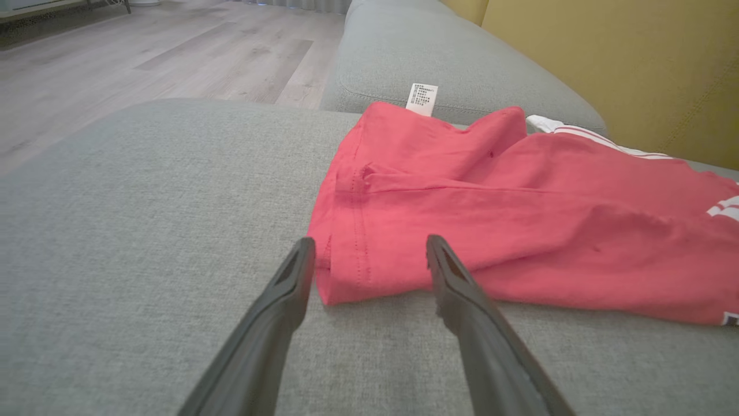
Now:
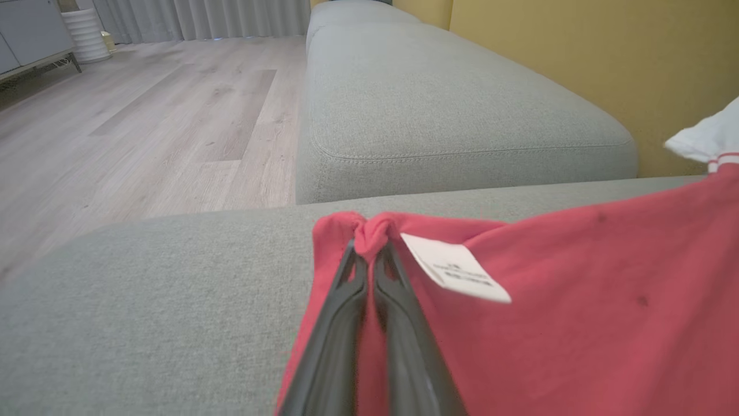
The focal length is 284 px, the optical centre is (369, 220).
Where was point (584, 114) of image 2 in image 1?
[567, 99]
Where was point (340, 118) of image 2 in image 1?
[363, 67]
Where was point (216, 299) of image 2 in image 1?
[262, 127]
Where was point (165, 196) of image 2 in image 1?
hidden
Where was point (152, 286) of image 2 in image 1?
[219, 118]
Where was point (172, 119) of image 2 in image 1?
[211, 67]
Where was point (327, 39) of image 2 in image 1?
[365, 12]
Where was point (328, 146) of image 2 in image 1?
[349, 85]
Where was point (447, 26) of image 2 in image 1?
[479, 23]
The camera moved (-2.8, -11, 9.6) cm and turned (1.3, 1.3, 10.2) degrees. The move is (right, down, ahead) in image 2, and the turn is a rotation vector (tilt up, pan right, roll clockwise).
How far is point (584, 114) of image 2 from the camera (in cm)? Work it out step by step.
In image 1: (567, 99)
Lens distortion: small
With the camera's turn undone = (567, 99) rotated by (-1.3, -1.3, -10.2) degrees = (532, 77)
Parallax in x = 532 - 584 = -52 px
Pixels from centre = 532 - 369 = 163 px
Depth = (focal length · move right - pixels from centre · move ahead) / parallax = (284 · (-2.8) - 163 · 9.6) / (-52) = (-795.2 - 1564.8) / (-52) = -2360 / (-52) = 45.4 cm
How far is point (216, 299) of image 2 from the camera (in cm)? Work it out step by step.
In image 1: (262, 127)
Lens distortion: small
With the camera's turn undone = (262, 127) rotated by (-1.3, -1.3, -10.2) degrees = (241, 154)
Parallax in y = 154 - 299 = -145 px
Pixels from centre = 154 - 220 = -66 px
Depth = (focal length · move down - pixels from centre · move ahead) / parallax = (284 · (-11) - (-66) · 9.6) / (-145) = (-3124 - (-633.6)) / (-145) = -2490.4 / (-145) = 17.2 cm
